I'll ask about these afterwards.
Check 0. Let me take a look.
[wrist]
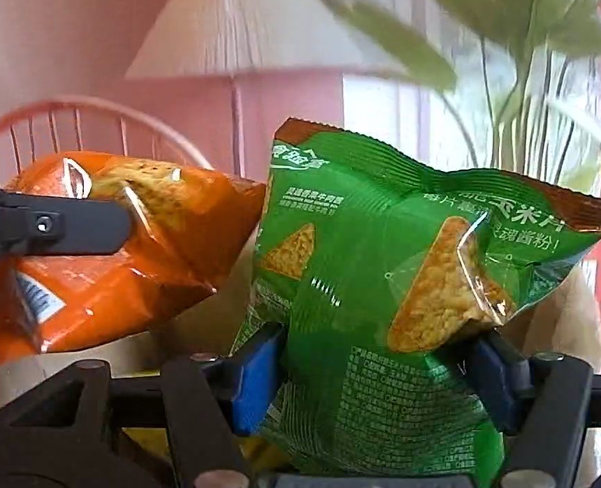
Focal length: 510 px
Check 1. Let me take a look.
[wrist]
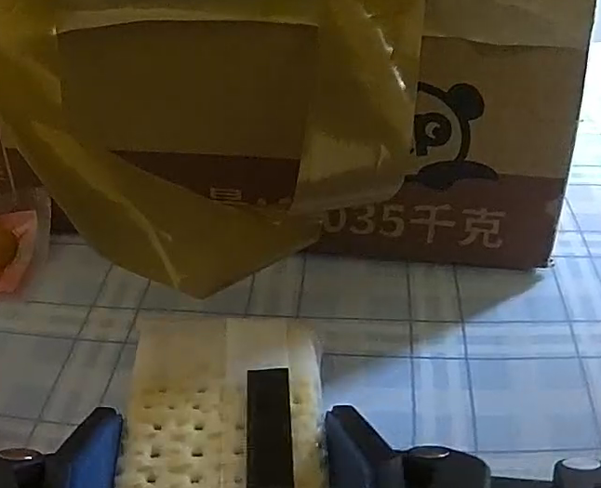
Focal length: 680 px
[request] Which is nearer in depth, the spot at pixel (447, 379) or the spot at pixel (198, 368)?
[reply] The spot at pixel (198, 368)
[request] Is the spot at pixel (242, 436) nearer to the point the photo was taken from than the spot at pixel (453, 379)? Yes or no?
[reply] Yes
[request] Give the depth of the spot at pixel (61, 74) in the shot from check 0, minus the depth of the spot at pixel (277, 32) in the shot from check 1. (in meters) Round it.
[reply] 0.31m
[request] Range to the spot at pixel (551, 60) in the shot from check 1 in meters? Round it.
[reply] ~0.18m
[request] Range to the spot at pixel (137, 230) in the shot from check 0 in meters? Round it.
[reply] ~0.19m
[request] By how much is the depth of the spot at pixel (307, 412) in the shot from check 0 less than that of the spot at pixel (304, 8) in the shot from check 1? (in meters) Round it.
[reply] 0.06m
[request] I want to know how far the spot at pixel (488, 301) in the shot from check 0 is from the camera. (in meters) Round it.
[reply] ~0.11m
